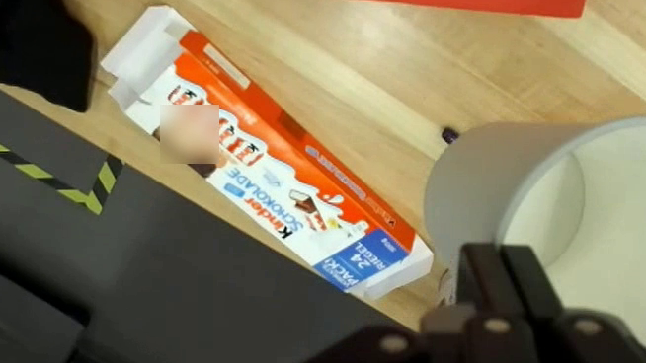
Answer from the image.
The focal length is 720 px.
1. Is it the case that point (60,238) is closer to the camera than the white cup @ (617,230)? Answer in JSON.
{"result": false}
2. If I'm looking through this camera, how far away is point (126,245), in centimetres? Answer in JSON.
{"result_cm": 227.0}
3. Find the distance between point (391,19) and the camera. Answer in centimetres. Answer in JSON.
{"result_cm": 47.6}
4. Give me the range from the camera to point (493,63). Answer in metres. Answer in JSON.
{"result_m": 0.477}
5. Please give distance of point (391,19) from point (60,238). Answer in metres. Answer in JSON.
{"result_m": 2.053}
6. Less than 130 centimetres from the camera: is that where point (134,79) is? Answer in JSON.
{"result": true}
